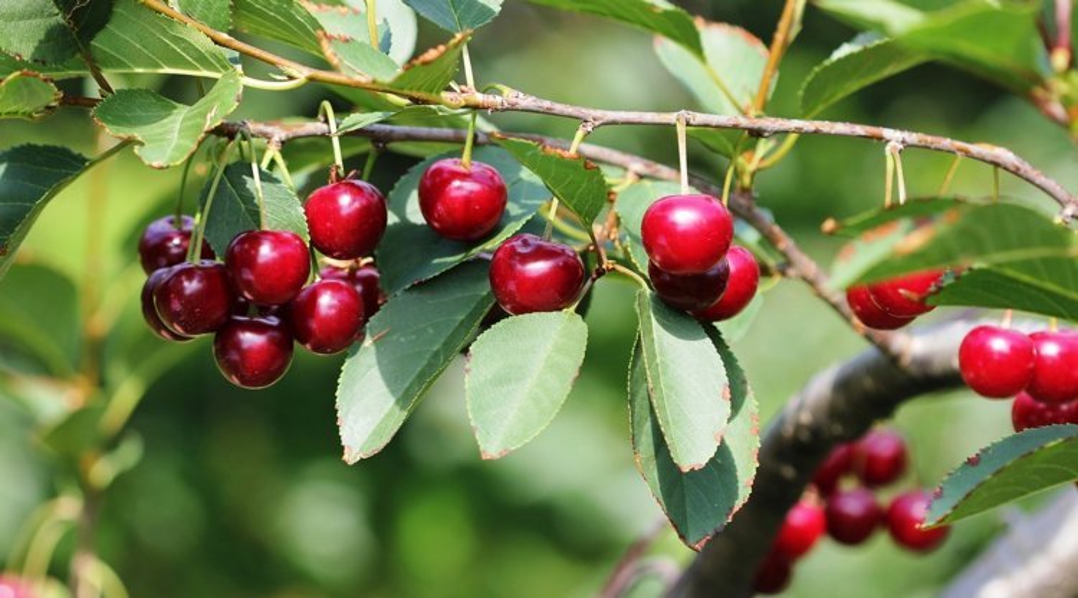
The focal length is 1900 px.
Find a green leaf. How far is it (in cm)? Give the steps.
Pixel: (407, 355)
Opposite edges: (341, 440), (479, 262)
Apparent size = sqrt((479 - 341)^2 + (440 - 262)^2) = 225 px
Actual size: about 4.8 cm
Distance from the camera = focal length * actual size / apparent size = 1900 * 4.8 / 225 = 40.5 cm
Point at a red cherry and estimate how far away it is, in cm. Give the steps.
Pixel: (686, 233)
Opposite edges: (640, 236), (732, 230)
Apparent size = sqrt((732 - 640)^2 + (236 - 230)^2) = 92 px
Actual size: about 1.9 cm
Distance from the camera = focal length * actual size / apparent size = 1900 * 1.9 / 92 = 39.2 cm
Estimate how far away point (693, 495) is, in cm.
40.6
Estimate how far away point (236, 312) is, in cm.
43.5
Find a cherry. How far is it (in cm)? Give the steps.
Pixel: (535, 275)
Opposite edges: (490, 272), (582, 278)
Apparent size = sqrt((582 - 490)^2 + (278 - 272)^2) = 92 px
Actual size: about 1.9 cm
Distance from the camera = focal length * actual size / apparent size = 1900 * 1.9 / 92 = 39.2 cm
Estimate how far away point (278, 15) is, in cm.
39.7
